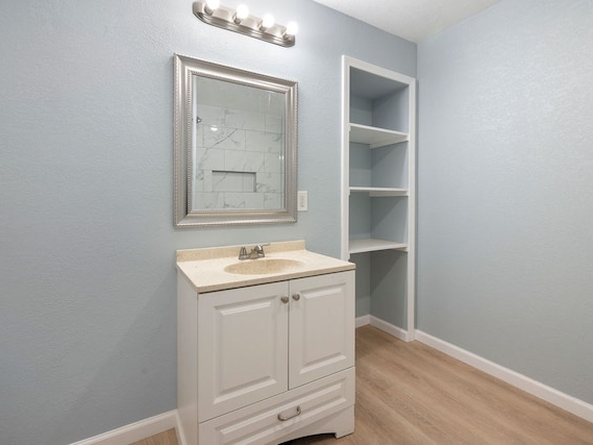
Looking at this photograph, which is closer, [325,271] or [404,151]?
[325,271]

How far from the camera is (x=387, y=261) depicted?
2537mm

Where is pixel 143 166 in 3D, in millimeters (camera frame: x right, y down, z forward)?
(-733, -268, 1352)

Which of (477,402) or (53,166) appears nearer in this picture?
(53,166)

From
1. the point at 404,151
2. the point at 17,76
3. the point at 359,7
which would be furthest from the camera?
the point at 404,151

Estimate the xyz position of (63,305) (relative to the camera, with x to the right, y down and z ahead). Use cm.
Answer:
(-100, 36, 120)

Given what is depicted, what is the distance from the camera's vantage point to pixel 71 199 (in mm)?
1206

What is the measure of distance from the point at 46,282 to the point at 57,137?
24.2 inches

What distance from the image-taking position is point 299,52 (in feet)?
5.84

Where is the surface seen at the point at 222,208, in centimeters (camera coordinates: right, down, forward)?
(-41, -7, 157)

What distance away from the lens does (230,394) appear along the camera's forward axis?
1.12m

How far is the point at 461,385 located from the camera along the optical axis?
1.83 metres

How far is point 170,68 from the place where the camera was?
1397 mm

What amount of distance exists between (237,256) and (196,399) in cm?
71

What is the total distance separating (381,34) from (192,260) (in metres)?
2.09

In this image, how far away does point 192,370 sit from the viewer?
3.77 ft

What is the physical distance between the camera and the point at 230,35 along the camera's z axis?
1545 millimetres

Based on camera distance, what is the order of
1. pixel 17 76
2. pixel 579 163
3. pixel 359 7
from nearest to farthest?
pixel 17 76 < pixel 579 163 < pixel 359 7

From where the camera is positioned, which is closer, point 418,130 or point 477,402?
point 477,402

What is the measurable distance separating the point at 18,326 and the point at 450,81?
2.84 meters

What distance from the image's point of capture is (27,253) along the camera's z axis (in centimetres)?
114

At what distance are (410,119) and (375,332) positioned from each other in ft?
5.91

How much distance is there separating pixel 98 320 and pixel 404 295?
2.10 m
